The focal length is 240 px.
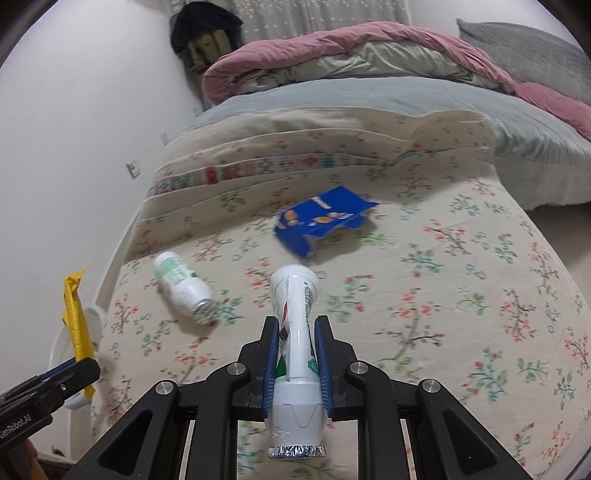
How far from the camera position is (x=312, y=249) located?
0.764ft

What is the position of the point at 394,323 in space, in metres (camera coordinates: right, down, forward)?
(0.081, 0.067, 0.175)

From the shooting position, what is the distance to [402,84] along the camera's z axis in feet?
1.819

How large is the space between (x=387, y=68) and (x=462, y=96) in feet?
1.617

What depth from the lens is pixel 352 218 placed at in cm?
23.3

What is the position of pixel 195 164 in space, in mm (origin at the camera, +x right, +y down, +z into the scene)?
(-124, -98, 272)

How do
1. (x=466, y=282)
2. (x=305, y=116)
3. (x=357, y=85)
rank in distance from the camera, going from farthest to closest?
1. (x=357, y=85)
2. (x=305, y=116)
3. (x=466, y=282)

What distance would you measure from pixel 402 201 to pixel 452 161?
137 millimetres

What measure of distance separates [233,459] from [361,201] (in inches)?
10.51

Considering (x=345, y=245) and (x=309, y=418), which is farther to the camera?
(x=345, y=245)

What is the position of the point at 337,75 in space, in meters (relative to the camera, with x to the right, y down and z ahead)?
(0.173, -0.695, 0.817)

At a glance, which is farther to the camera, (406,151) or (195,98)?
(195,98)

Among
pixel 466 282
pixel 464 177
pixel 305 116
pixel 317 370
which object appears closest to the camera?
pixel 317 370

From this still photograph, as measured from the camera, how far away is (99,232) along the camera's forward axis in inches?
28.01

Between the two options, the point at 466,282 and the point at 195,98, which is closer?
the point at 466,282

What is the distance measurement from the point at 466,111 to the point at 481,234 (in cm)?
20.3

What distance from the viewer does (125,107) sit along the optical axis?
3.059 feet

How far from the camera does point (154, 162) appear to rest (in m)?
1.224

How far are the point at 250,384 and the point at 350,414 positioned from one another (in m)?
0.035

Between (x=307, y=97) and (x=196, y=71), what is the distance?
2.240 m

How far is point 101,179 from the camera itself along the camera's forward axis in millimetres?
755

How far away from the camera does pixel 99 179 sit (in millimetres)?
745

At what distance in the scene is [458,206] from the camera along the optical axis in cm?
25.9
